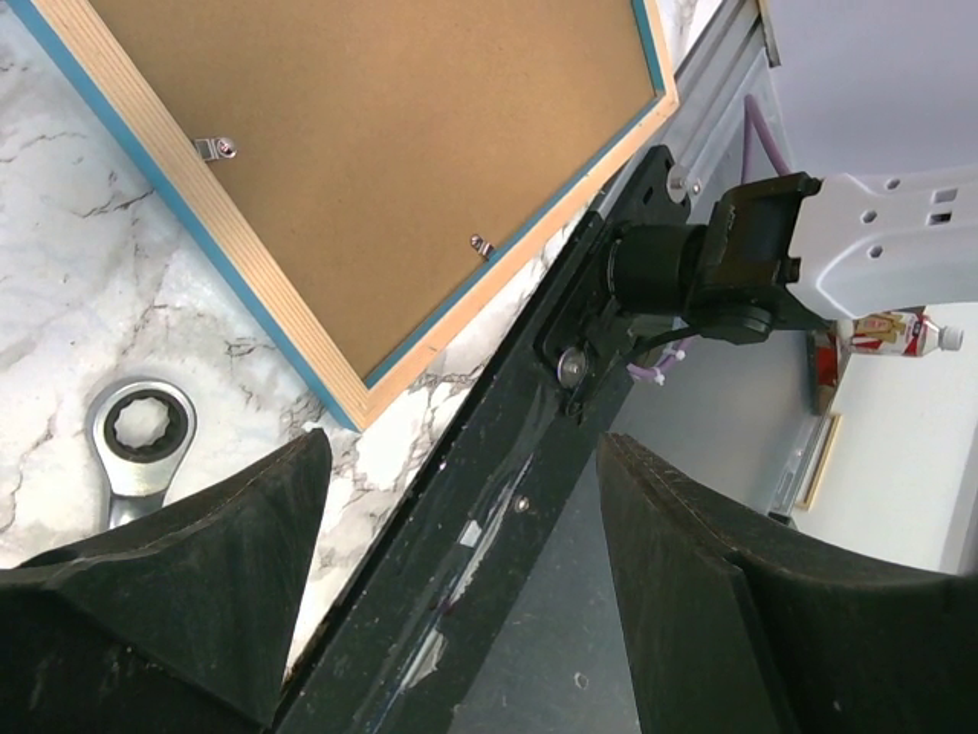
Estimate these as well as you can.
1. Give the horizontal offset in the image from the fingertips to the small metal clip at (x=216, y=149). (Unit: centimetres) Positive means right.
-9.9
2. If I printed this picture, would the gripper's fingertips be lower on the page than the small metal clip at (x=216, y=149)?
yes
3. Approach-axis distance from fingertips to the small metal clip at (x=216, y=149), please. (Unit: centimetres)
13.0
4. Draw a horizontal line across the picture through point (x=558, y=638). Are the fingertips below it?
no
